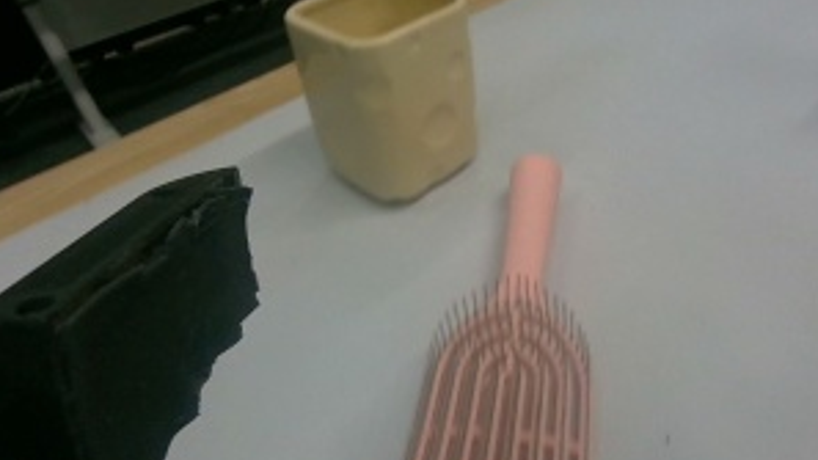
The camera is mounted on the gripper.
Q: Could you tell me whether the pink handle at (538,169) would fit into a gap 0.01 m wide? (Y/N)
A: N
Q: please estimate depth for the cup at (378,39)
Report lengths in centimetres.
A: approximately 29.8 cm
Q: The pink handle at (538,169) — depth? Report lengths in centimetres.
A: approximately 34.3 cm
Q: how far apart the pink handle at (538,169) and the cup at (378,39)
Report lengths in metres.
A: approximately 0.114 m
